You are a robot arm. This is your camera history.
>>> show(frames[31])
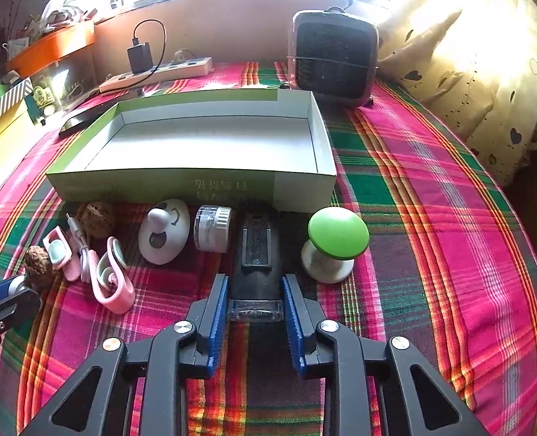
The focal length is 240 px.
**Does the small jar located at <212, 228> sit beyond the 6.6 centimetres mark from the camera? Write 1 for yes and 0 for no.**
1

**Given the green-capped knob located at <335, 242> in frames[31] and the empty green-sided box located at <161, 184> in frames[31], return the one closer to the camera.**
The green-capped knob

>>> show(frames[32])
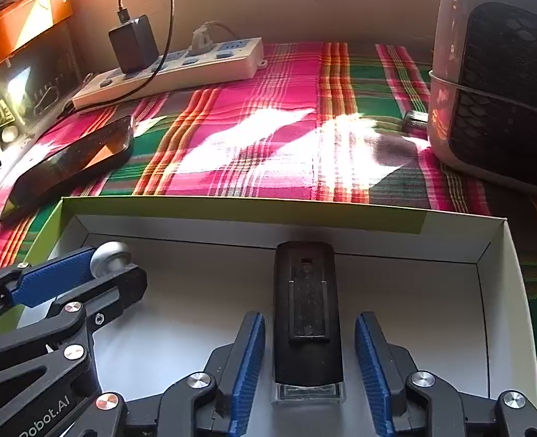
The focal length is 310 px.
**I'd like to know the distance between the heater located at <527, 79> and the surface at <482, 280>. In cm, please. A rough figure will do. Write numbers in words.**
Eleven centimetres

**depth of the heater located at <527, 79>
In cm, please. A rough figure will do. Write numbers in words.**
Ten centimetres

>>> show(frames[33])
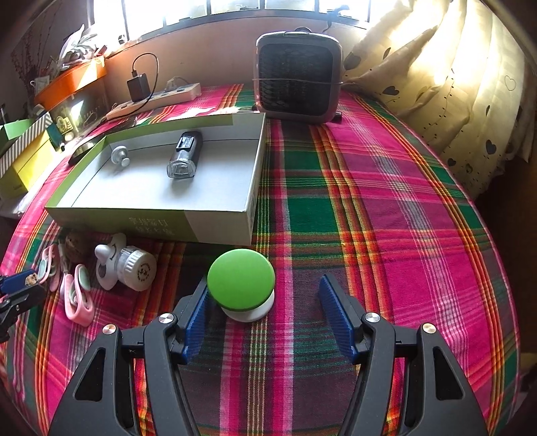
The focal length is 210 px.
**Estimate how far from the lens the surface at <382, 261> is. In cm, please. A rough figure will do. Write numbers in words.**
Thirteen centimetres

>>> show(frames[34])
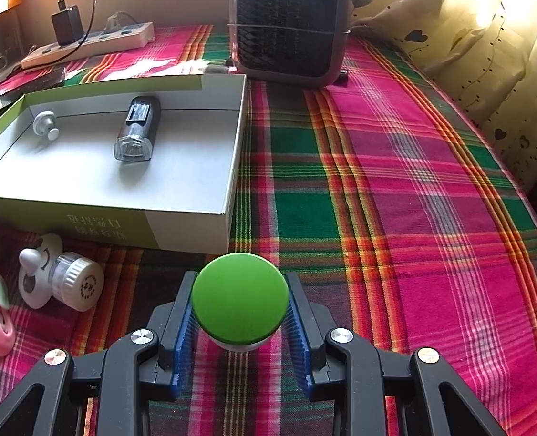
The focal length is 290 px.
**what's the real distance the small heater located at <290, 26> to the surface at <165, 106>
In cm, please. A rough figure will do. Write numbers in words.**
Fourteen centimetres

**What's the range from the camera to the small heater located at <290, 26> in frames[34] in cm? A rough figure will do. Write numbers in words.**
Twenty-three centimetres

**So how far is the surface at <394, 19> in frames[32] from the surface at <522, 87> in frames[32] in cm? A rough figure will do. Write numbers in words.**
Thirty-one centimetres

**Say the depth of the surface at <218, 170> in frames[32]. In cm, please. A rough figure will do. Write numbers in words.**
Twenty-one centimetres

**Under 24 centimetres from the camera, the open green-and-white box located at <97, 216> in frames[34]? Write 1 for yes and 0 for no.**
1

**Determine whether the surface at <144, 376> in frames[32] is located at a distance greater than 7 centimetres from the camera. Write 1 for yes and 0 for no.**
1

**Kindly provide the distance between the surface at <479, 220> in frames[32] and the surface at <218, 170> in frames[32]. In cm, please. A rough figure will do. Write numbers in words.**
Sixteen centimetres

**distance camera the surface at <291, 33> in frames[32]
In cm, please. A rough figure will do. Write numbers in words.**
Thirty-nine centimetres

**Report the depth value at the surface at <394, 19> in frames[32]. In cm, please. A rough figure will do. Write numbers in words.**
Thirty-four centimetres

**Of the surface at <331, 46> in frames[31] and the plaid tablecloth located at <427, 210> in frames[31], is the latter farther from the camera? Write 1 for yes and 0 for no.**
0

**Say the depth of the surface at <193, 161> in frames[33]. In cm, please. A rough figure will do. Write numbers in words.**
Eighteen centimetres

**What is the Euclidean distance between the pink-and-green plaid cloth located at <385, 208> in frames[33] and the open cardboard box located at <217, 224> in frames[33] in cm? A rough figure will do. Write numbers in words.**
Fourteen centimetres

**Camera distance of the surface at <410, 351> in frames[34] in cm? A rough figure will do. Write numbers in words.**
Thirteen centimetres

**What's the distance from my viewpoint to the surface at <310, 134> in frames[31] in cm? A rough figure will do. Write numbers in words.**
Twenty-three centimetres

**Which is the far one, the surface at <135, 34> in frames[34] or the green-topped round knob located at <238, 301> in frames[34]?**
The surface at <135, 34> in frames[34]

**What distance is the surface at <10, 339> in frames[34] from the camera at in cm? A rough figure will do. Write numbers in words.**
Ten centimetres

